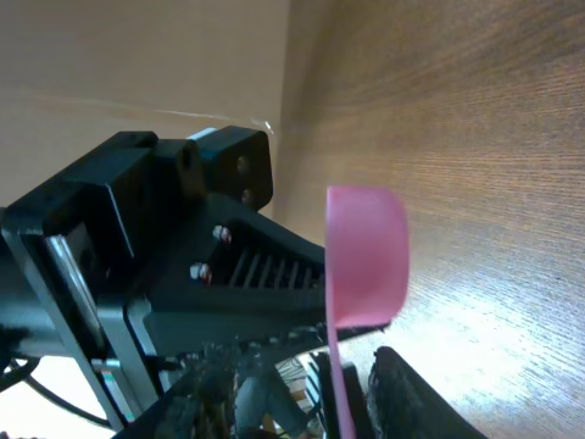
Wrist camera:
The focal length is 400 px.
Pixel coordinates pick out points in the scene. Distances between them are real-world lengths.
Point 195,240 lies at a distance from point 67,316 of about 4.3 cm.
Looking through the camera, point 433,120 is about 32.5 cm away.
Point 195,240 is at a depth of 13.6 cm.
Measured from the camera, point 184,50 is 77.1 cm away.
